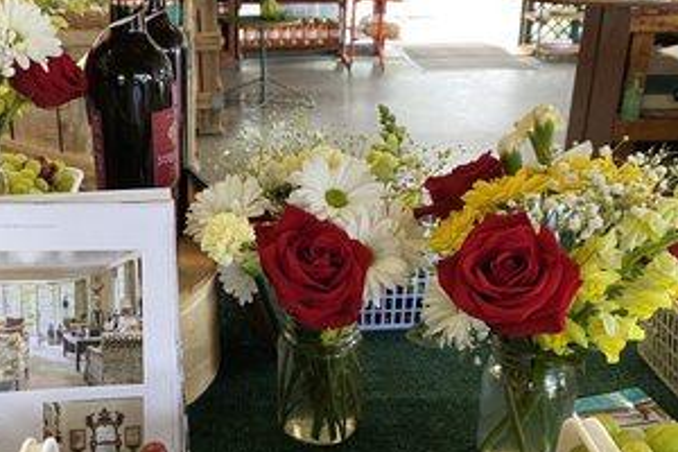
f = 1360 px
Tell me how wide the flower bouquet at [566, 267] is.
The width across the flower bouquet at [566, 267] works out to 26 centimeters.
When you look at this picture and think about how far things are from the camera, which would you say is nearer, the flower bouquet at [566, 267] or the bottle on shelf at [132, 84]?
Looking at the flower bouquet at [566, 267] and the bottle on shelf at [132, 84], the camera sits closer to the flower bouquet.
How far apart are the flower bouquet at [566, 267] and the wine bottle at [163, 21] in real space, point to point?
The flower bouquet at [566, 267] and the wine bottle at [163, 21] are 54 centimeters apart.
